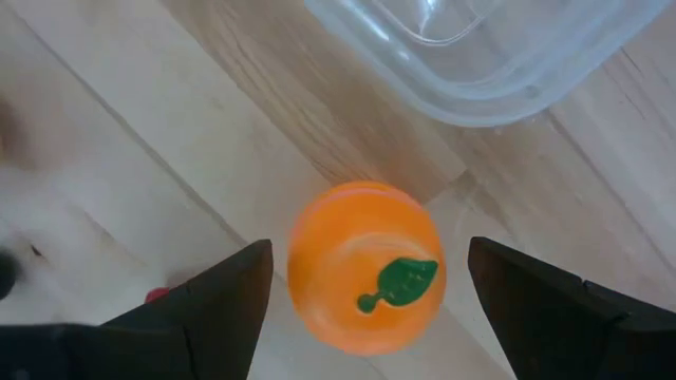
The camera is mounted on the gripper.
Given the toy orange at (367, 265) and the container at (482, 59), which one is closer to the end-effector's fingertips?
The toy orange.

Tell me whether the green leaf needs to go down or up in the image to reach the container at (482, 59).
Up.

